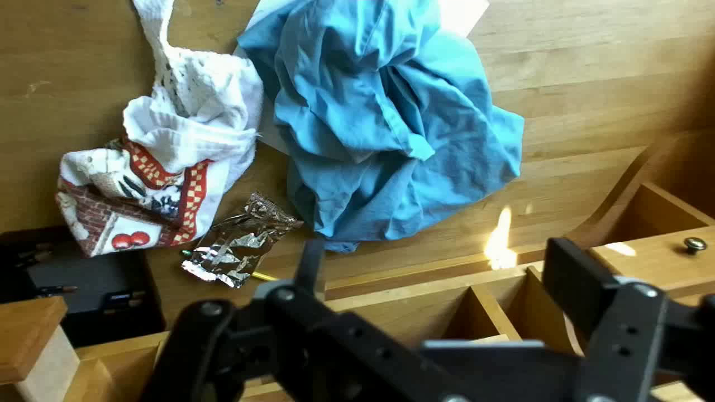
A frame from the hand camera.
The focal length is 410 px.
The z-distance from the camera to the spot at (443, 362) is 0.091 m.
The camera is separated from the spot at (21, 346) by 0.333 m.
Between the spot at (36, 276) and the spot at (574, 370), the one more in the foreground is the spot at (574, 370).
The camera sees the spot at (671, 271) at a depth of 0.447 m.
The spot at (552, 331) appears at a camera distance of 0.460 m.
